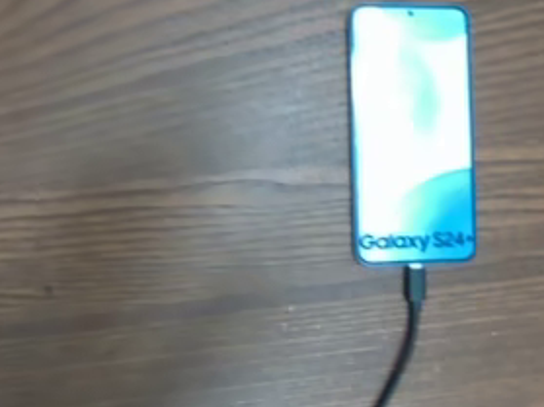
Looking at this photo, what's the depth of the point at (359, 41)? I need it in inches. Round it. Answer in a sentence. Looking through the camera, the point at (359, 41) is about 15in away.
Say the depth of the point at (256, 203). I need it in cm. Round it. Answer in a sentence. The distance from the camera to the point at (256, 203) is 39cm.
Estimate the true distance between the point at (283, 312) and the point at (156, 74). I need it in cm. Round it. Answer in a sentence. The distance from the point at (283, 312) to the point at (156, 74) is 16cm.
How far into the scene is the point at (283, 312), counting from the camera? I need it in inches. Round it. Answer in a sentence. The z-distance from the camera to the point at (283, 312) is 15in.
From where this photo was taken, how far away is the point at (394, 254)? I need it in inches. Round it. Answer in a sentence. Measured from the camera, the point at (394, 254) is 15in away.
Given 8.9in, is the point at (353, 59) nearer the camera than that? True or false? False.
